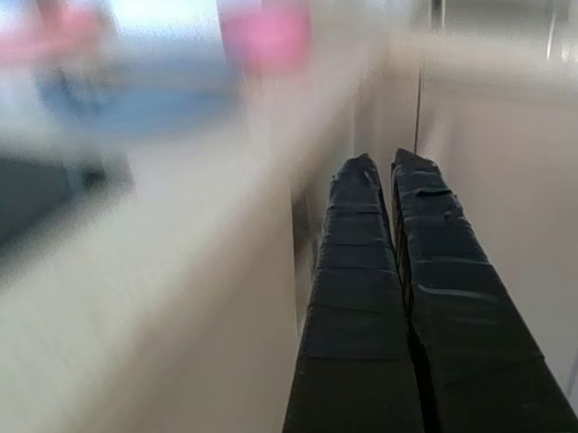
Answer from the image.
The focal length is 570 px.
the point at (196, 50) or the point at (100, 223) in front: the point at (100, 223)
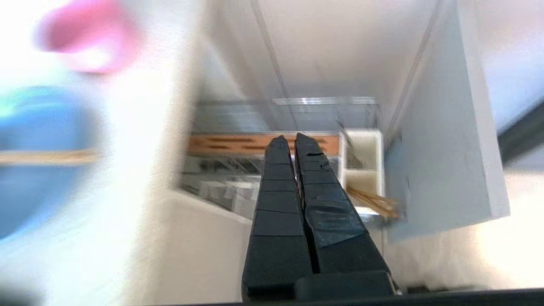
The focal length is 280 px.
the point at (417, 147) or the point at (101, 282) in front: the point at (101, 282)
